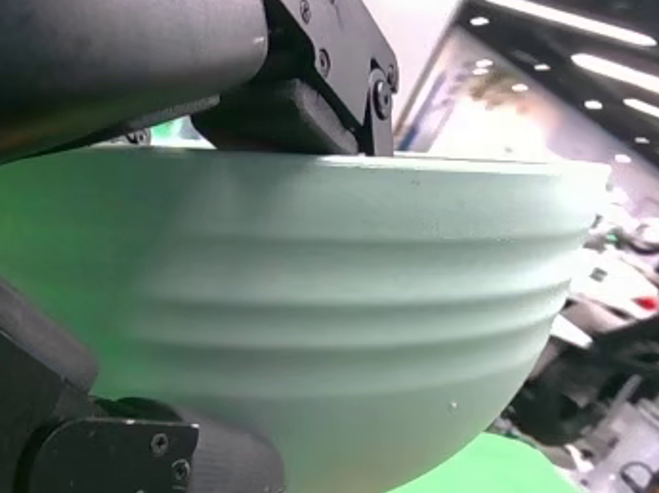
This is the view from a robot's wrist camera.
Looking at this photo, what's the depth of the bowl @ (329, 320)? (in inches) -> Somewhere near 4.2 inches.
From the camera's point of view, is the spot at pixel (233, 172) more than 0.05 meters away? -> Yes.
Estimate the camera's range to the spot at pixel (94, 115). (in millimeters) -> Maybe 61 millimeters.
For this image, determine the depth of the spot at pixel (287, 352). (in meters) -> Estimated at 0.106 meters.
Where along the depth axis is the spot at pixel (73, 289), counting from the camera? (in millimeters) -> It's about 100 millimeters away.
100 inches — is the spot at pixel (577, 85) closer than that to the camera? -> No.
